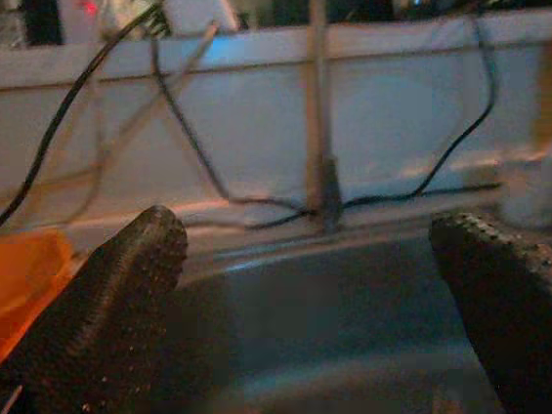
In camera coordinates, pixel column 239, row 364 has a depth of 44.2 centimeters.
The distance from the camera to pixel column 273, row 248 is 45.4 centimeters.
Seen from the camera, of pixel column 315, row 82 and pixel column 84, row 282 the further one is pixel column 315, row 82.
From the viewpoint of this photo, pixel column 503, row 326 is 7.4 centimeters away.
